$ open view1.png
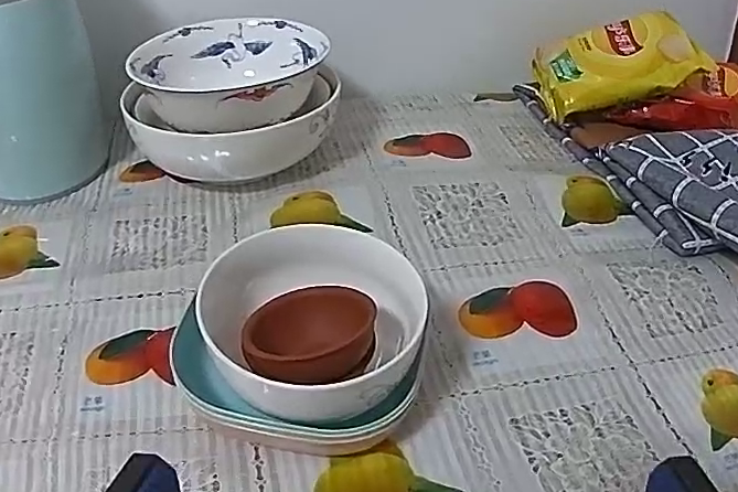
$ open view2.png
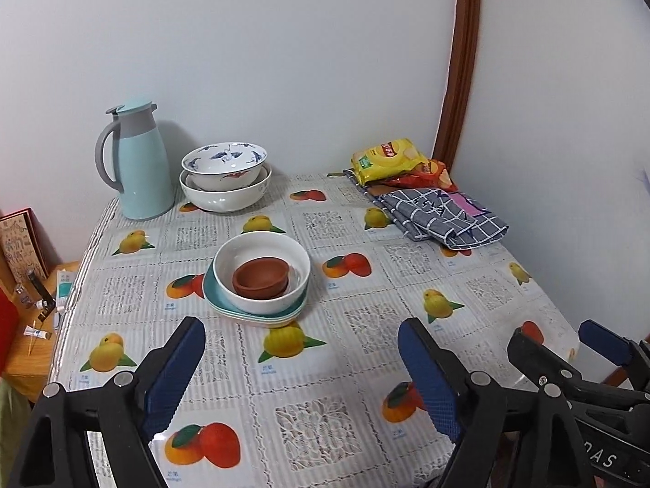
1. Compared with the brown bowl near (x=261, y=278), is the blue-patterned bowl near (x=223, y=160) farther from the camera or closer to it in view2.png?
farther
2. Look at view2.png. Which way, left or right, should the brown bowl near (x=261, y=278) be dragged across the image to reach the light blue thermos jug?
left
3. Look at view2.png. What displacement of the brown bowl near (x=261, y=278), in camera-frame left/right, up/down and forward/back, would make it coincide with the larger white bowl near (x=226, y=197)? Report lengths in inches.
3.5 inches to the left; 5.1 inches up; 6.0 inches forward
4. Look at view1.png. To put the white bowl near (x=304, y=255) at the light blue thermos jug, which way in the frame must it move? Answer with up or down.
up
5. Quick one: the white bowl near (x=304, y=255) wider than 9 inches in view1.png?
no
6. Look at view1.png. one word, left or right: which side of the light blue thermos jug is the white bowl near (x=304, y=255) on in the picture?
right
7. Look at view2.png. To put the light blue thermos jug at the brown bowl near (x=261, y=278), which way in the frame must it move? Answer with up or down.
down
